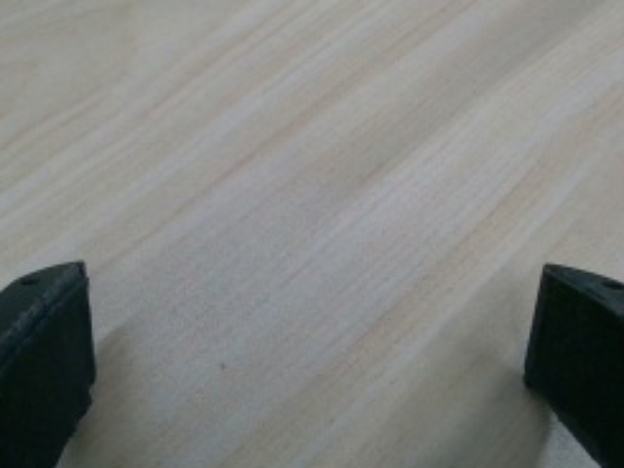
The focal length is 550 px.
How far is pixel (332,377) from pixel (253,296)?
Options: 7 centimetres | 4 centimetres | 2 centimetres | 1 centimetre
2 centimetres
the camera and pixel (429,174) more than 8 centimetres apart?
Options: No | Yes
Yes
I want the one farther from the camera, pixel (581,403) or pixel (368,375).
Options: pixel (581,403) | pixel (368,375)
pixel (368,375)
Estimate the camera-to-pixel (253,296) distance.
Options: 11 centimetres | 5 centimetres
11 centimetres
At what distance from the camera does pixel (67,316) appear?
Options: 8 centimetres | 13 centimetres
8 centimetres
